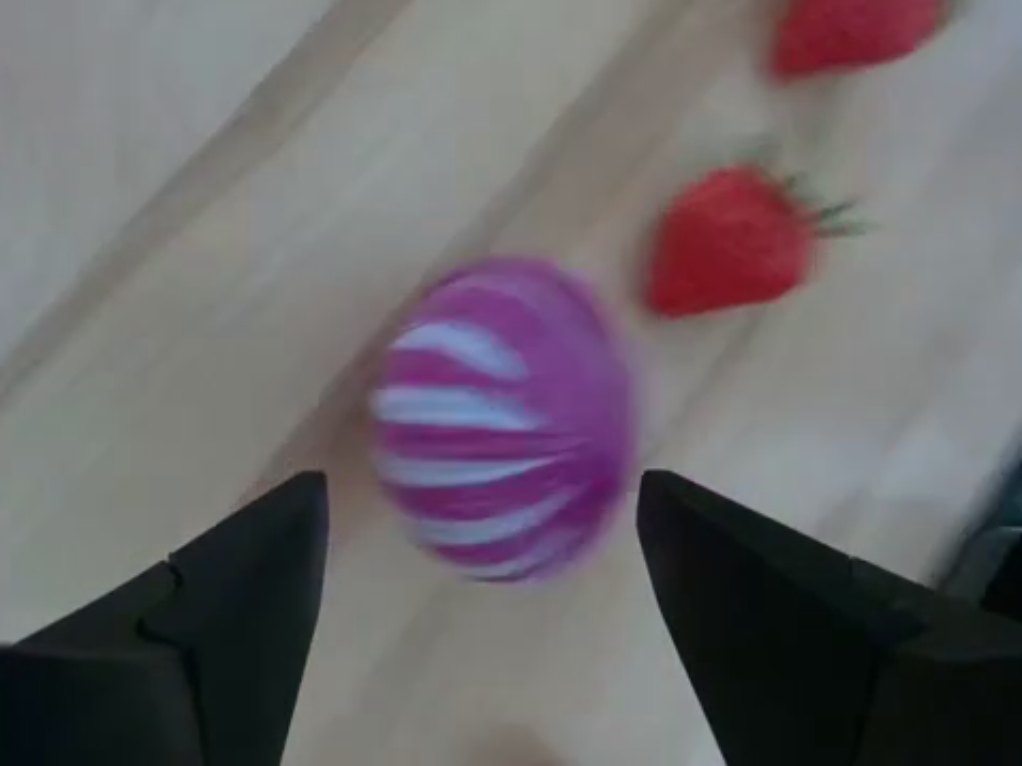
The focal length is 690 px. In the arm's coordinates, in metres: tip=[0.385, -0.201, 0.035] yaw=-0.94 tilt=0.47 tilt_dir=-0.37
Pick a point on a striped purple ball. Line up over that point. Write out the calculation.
Striped purple ball: pixel (499, 416)
Going straight down, the gripper lands at: (490, 507)
Gap right in the image ≈ -0.001 m
Gap up in the image ≈ 0.016 m
Image right, in the arm's axes = (cos(yaw), sin(yaw)) = (cos(-0.94), sin(-0.94)) = (0.590, -0.808)
Image up, in the arm's axes = (-sin(yaw), cos(yaw)) = (0.808, 0.590)
Move = gap right · image right + gap up · image up = -0.001 · (0.590, -0.808) + 0.016 · (0.808, 0.590) = (0.012, 0.010) m
Target = tip + move = (0.385, -0.201) + (0.012, 0.010) = (0.397, -0.191) m
Distance to move = √(0.012² + 0.010²) = 0.016 m
Lined up already (within 0.02 m)? 0.016 < 0.02, so yes
